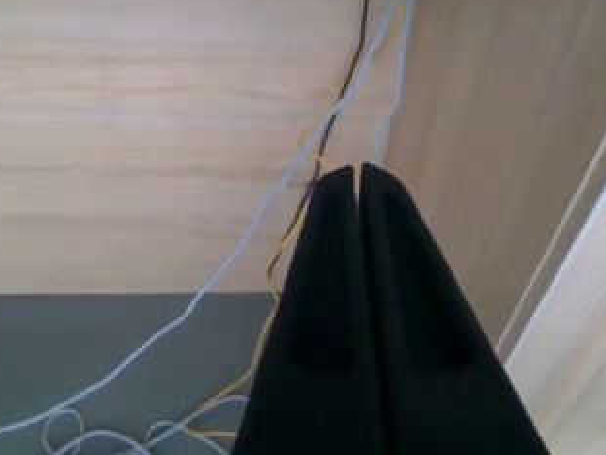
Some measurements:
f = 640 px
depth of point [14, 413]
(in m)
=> About 1.047 m from the camera.
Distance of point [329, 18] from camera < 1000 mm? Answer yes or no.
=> Yes
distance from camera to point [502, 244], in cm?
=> The depth is 52.6 cm.
